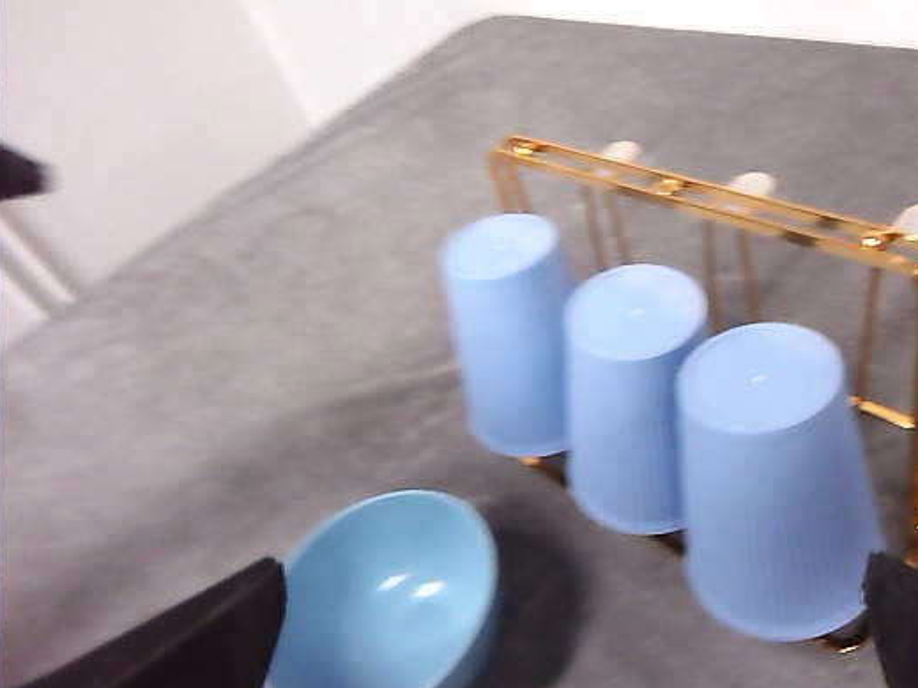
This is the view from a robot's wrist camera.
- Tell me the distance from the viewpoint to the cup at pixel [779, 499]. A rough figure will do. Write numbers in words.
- Twenty-eight centimetres
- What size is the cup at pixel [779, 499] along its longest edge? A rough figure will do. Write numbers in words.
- Twelve centimetres
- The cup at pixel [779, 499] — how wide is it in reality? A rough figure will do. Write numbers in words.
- Seven centimetres
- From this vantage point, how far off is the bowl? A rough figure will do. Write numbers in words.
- Forty-one centimetres
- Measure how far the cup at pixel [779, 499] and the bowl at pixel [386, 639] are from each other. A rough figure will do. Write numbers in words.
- Twenty-three centimetres
